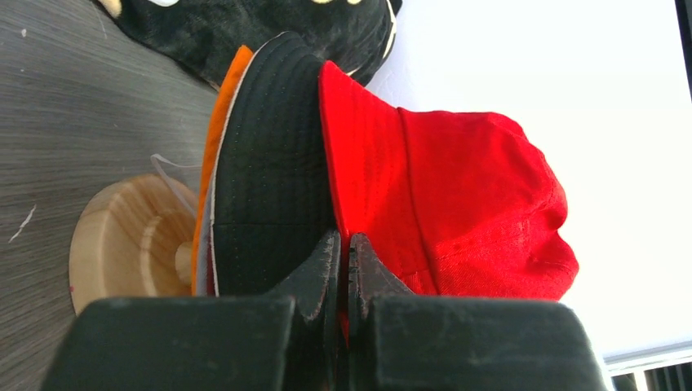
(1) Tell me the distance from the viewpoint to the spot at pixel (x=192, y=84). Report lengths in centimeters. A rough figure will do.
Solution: about 42 centimeters
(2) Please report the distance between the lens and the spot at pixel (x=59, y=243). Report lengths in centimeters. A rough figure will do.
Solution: about 20 centimeters
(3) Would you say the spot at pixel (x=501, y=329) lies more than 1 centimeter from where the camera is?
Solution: yes
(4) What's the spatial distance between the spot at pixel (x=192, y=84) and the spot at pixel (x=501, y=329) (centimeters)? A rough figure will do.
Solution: about 46 centimeters
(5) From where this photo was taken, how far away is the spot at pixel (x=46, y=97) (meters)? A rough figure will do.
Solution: about 0.22 meters
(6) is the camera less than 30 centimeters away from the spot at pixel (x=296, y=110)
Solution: yes
